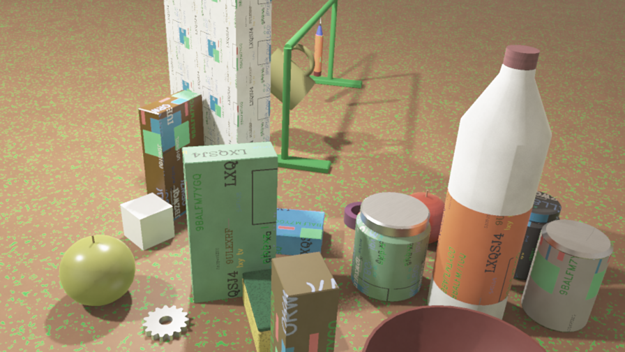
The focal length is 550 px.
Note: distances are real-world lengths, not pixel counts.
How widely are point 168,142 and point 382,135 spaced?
500 mm

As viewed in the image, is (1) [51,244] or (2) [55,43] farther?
(2) [55,43]

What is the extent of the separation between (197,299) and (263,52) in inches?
12.67

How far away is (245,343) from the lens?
1.945 feet

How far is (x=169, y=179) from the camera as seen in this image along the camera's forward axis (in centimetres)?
76.2

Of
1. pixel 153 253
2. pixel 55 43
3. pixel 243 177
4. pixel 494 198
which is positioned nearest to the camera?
pixel 494 198

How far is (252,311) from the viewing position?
0.58m

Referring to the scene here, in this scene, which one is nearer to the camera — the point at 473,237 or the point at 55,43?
the point at 473,237

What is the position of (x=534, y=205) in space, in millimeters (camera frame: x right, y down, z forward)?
(272, 36, 678)

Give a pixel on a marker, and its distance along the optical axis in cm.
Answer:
(318, 52), 115.9 cm

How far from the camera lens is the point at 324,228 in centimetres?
79.9

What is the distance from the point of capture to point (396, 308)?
2.145ft

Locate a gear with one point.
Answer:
(169, 330)

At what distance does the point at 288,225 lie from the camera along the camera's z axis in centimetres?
74.2

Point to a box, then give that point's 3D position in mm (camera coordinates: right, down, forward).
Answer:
(167,142), at (-194, -45, 737)

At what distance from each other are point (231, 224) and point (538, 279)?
350mm

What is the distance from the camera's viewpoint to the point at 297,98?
0.95 meters

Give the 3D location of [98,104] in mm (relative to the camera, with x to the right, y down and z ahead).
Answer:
(-457, -153, 1183)

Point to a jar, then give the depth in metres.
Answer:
[390, 246], 0.620 metres

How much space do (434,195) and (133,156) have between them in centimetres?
52.9

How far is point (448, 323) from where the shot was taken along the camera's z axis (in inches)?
22.79
